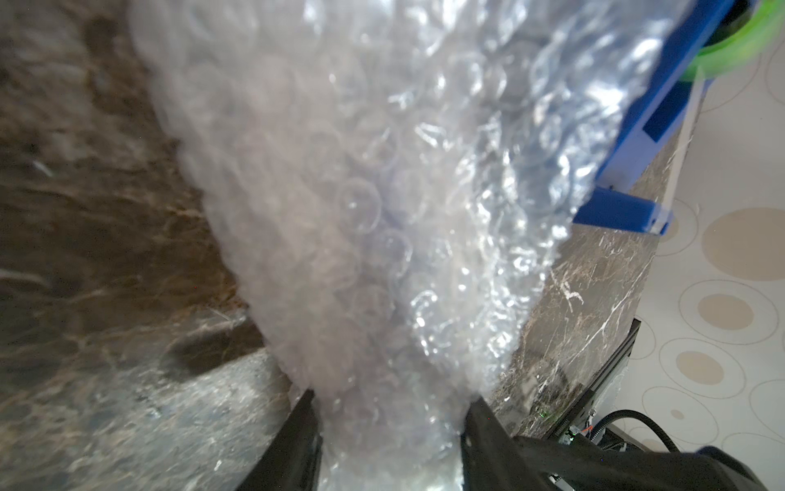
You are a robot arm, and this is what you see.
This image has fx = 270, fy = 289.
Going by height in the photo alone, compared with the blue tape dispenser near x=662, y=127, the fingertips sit lower.
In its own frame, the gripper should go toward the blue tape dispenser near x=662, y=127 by 0.137 metres right and 0.075 metres up.
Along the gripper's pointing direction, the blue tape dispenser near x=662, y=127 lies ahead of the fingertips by 0.085 metres.
